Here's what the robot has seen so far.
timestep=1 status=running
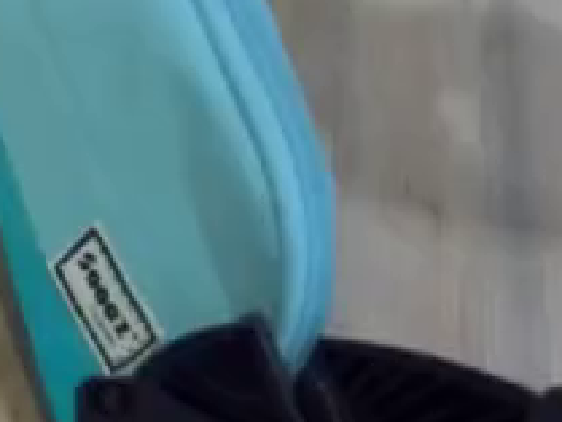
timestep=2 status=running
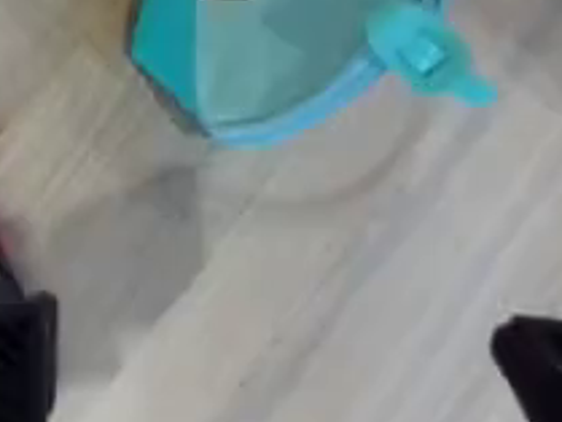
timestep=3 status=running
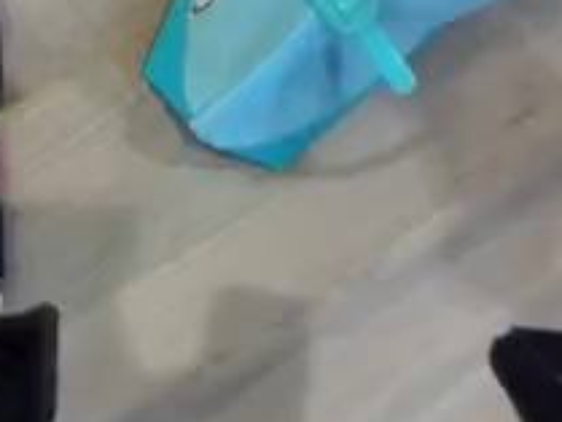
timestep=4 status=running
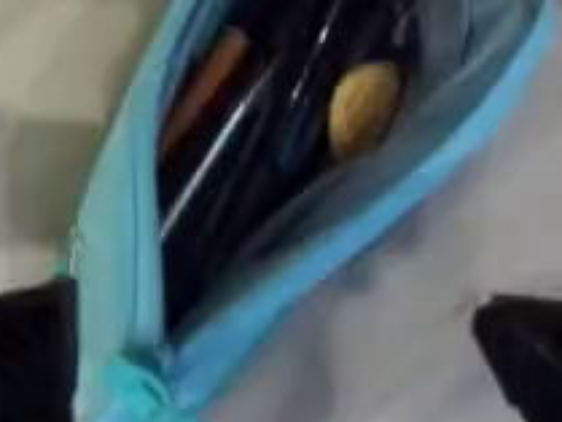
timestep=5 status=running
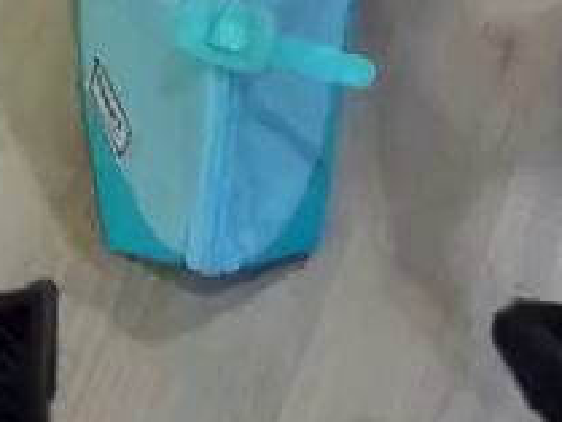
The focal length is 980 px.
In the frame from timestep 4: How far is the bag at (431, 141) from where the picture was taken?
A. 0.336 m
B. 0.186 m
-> A. 0.336 m
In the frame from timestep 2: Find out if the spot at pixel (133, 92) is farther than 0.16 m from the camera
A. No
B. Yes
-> B. Yes
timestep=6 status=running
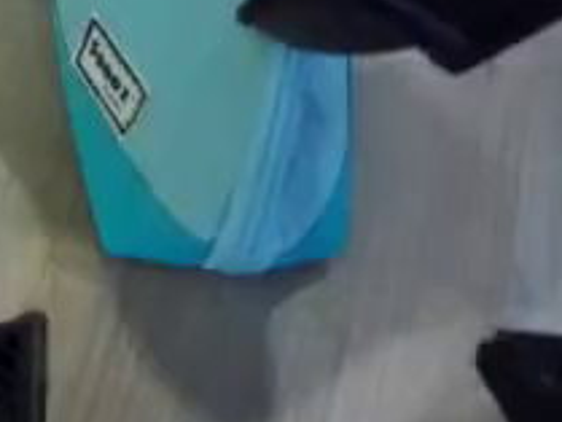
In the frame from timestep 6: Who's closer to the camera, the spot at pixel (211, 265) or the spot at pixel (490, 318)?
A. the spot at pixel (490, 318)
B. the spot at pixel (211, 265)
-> B. the spot at pixel (211, 265)
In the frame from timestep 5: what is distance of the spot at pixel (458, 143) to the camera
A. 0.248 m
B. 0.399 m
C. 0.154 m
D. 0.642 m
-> B. 0.399 m
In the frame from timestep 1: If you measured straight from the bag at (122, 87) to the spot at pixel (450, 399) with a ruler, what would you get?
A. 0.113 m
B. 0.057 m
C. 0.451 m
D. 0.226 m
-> A. 0.113 m
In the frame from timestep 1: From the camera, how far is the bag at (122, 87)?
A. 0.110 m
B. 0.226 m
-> B. 0.226 m
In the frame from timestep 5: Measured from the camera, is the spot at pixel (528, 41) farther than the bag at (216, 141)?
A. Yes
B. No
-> A. Yes
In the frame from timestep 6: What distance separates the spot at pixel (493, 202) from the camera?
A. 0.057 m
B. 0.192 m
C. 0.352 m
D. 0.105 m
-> C. 0.352 m
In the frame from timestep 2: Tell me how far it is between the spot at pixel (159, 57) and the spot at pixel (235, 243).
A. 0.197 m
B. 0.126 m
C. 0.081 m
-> C. 0.081 m
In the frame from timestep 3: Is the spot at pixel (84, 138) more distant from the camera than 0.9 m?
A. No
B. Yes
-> A. No
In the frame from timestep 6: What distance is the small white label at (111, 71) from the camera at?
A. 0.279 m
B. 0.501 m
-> A. 0.279 m
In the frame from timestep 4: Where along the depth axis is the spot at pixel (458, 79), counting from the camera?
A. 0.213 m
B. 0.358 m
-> B. 0.358 m
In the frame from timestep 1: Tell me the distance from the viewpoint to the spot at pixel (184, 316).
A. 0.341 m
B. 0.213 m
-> B. 0.213 m
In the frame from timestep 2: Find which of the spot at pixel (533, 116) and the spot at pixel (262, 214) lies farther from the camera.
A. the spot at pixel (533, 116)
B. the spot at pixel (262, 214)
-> A. the spot at pixel (533, 116)
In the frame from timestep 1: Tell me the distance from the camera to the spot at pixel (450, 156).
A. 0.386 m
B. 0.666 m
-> A. 0.386 m
